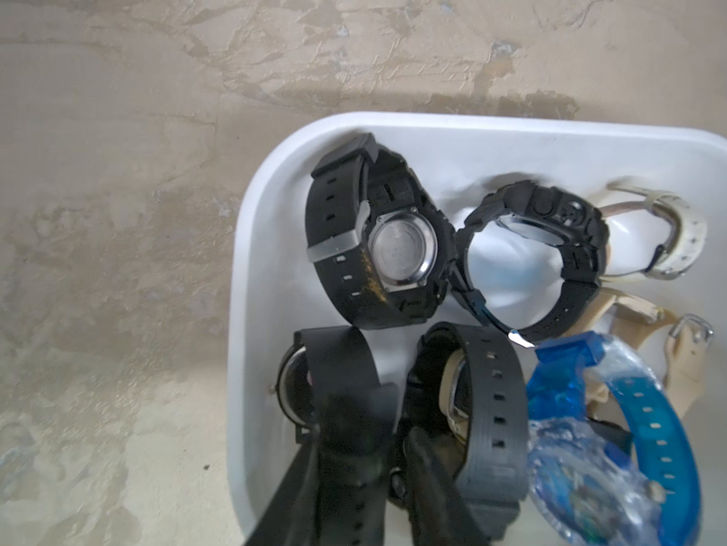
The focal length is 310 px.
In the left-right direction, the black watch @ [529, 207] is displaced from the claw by 3.0 inches to the right.
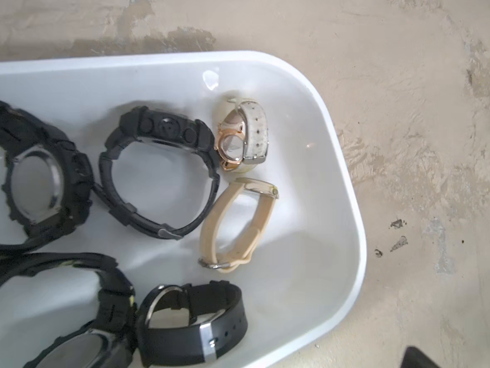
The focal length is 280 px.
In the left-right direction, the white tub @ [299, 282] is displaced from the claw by 1.0 inches to the right.
